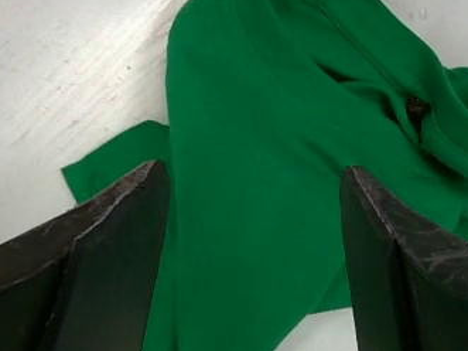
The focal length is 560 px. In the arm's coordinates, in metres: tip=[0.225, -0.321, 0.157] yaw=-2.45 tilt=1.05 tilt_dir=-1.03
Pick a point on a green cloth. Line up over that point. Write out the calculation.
Green cloth: pixel (293, 72)
Spot straight below the gripper: (205, 183)
Error right in the image ≈ 0.039 m
Error up in the image ≈ 0.050 m
Image right, in the arm's axes = (cos(yaw), sin(yaw)) = (cos(-2.45), sin(-2.45)) = (-0.770, -0.638)
Image up, in the arm's axes = (-sin(yaw), cos(yaw)) = (0.638, -0.770)
Move = error right × image right + error up × image up = 0.039 × (-0.770, -0.638) + 0.050 × (0.638, -0.770) = (0.002, -0.063) m
New position = tip + move = (0.225, -0.321) + (0.002, -0.063) = (0.227, -0.384) m
Distance to move = √(0.002² + (-0.063)²) = 0.063 m
Lined up to begin with (within 0.02 m)? 0.063 ≥ 0.02, so no
